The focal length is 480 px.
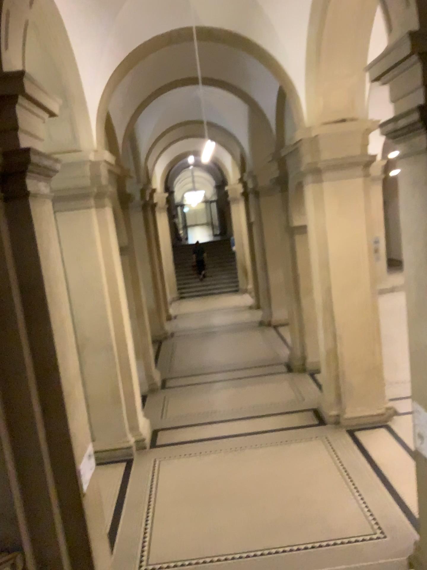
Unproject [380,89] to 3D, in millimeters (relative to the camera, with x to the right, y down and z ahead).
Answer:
(1350, -1578, 3889)

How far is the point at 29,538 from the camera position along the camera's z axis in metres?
3.55

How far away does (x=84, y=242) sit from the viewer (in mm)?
4434

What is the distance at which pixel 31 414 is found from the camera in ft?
11.3

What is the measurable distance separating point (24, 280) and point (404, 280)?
2974mm

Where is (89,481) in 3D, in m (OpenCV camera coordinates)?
(-1.03, 1.62, 3.91)

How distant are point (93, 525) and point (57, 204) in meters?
2.66

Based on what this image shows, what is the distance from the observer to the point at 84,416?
4.02 metres

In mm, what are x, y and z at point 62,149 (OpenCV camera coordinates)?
(-1322, -1165, 4156)

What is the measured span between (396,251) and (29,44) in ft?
11.1

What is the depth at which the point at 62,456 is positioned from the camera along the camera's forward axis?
3709 millimetres

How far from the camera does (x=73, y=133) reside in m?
4.39

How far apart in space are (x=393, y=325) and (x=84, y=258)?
9.62 feet

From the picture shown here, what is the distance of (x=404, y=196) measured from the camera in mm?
3854

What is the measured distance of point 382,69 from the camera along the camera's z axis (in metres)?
3.82

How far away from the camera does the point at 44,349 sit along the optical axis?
11.7 feet
